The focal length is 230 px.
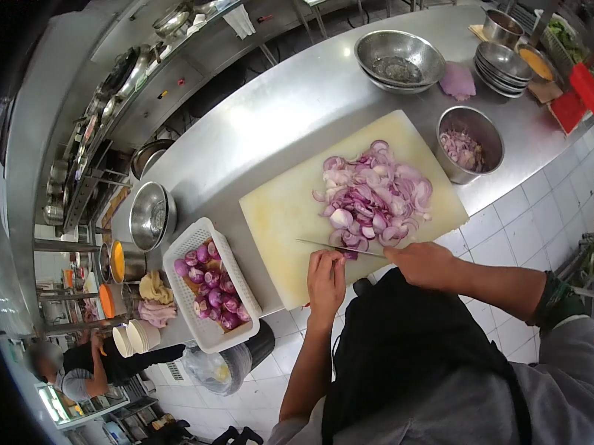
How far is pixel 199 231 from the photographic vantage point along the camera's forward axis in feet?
1.920

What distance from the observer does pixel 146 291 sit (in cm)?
71.0

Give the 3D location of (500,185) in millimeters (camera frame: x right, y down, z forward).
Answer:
(490, -94, 388)

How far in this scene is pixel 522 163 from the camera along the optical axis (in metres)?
0.363

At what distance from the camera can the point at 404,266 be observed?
0.362 metres

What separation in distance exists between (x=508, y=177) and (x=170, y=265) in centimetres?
97.8

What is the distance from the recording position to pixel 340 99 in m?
0.556

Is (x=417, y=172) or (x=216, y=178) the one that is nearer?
(x=417, y=172)

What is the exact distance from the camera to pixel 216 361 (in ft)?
3.430

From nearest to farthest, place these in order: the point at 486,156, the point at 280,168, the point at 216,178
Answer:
the point at 486,156 < the point at 280,168 < the point at 216,178

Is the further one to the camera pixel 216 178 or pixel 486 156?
pixel 216 178

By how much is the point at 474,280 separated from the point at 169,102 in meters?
2.063

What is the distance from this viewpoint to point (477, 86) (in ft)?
1.362

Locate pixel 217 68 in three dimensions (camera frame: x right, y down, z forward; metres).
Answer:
(-0.648, -1.150, 1.369)

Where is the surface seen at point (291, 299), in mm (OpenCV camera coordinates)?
(-16, 180, 517)

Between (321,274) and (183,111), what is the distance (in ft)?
7.427

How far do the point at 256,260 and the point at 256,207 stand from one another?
15.1cm

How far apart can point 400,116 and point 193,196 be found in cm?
65.8

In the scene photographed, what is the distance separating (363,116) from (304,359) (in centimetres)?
58.1

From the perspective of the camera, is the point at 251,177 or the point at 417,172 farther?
the point at 251,177

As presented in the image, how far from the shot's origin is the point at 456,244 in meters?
1.167

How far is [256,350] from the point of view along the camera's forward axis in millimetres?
1253

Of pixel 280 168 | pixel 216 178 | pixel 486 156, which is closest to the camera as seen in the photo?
pixel 486 156
